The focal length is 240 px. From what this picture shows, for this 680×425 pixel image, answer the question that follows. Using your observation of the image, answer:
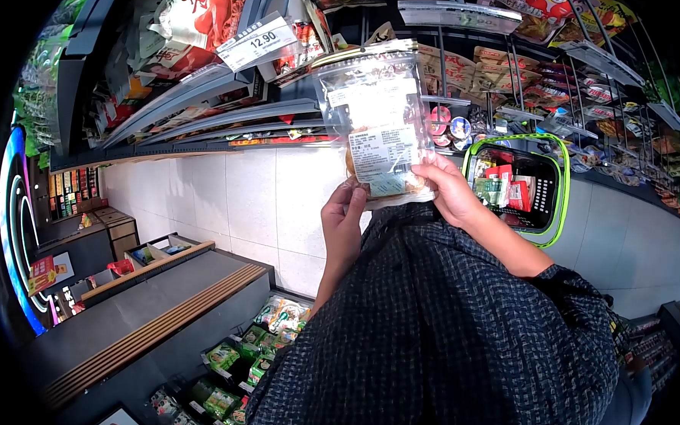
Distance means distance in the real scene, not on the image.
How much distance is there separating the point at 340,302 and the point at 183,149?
153.6 centimetres

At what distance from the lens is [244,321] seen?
154.1 cm

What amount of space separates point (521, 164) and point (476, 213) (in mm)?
1180

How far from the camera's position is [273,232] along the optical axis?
1.910m

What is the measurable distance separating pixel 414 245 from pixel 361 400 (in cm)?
22.0

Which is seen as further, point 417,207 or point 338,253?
point 417,207

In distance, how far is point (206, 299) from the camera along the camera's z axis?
4.021 feet

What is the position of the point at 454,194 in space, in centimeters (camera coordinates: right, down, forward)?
(15.5, -2.5, 29.1)

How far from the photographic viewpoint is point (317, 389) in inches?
8.33

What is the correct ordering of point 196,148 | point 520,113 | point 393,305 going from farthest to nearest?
1. point 196,148
2. point 520,113
3. point 393,305

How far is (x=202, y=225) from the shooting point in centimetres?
229.2

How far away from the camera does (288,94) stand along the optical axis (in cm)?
50.4

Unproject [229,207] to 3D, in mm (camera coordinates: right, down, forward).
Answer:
(-1026, -52, 2015)

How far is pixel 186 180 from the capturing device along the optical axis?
7.256 ft

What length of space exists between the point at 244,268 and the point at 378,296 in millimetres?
1747

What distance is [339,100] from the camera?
29.9 centimetres

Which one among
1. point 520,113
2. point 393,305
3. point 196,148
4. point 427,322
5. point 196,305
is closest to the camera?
point 427,322

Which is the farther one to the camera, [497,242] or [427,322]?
[497,242]

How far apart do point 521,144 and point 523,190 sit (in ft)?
0.867

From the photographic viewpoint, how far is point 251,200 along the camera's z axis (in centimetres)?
191.3

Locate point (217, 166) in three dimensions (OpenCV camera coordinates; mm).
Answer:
(-1179, -444, 2005)

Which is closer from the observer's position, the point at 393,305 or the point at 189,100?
the point at 393,305

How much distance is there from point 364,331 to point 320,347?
2.47 inches
